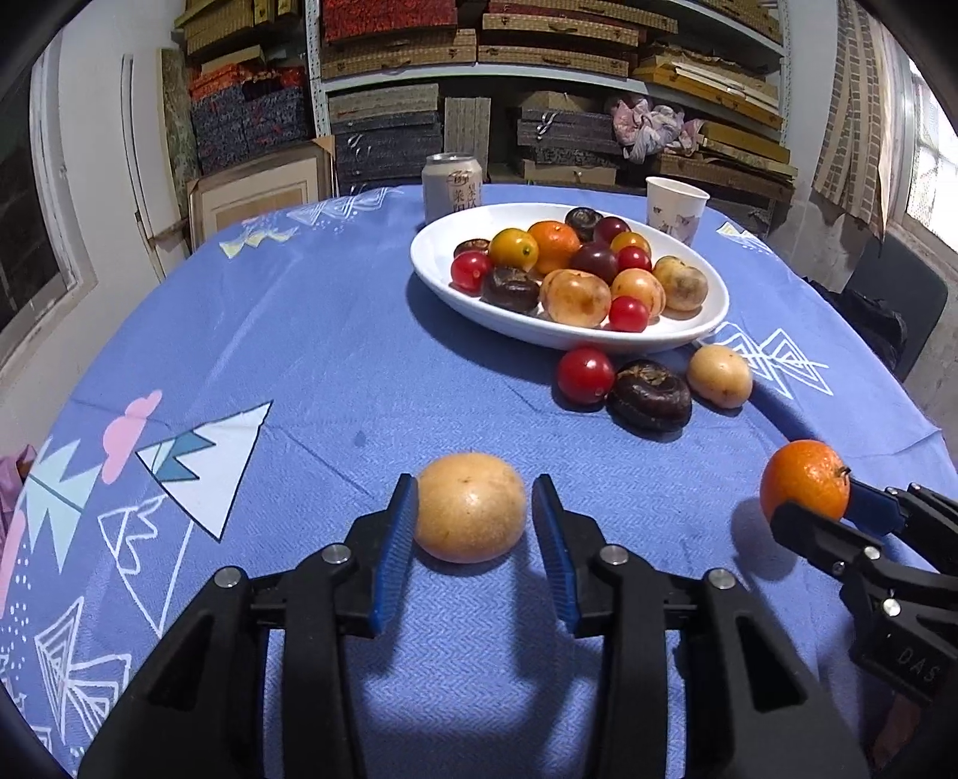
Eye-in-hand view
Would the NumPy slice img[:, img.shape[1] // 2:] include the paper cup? Yes.
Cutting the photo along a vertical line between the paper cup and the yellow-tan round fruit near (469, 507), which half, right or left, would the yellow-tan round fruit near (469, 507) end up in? Left.
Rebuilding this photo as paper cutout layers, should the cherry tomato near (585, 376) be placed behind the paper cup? No.
